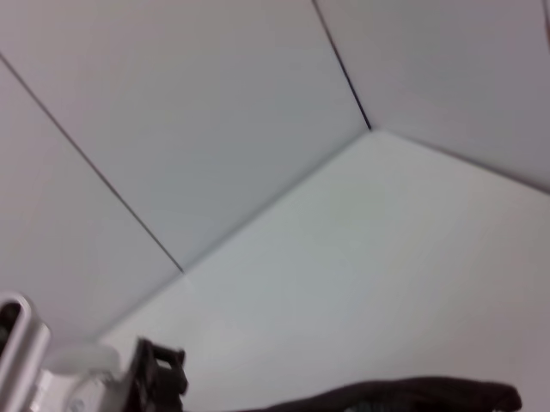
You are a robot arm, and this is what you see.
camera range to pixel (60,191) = 711mm
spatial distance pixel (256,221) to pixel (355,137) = 220mm
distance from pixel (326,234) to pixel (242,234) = 161mm
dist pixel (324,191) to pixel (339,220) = 83mm
